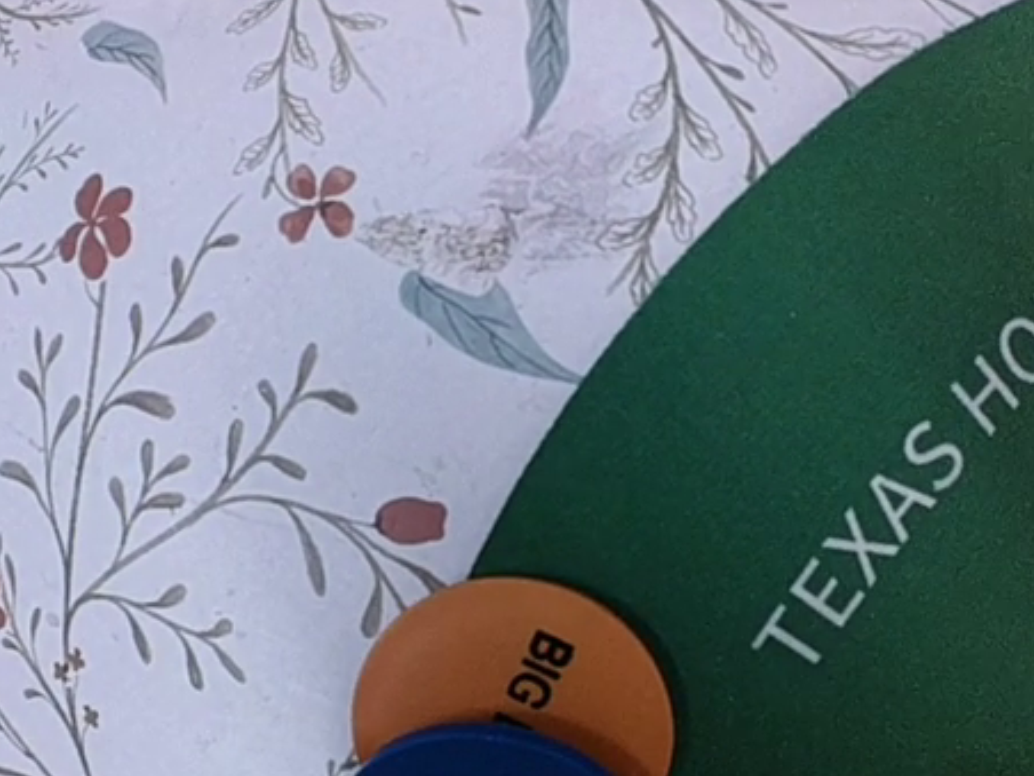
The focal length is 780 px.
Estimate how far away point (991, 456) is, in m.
0.106
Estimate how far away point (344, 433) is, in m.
0.118
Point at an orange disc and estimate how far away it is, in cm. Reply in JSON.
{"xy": [511, 651], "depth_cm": 11.1}
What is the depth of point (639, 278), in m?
0.113
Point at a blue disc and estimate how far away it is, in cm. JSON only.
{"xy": [502, 765], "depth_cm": 10.5}
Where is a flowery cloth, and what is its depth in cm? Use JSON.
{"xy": [227, 264], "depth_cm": 12.0}
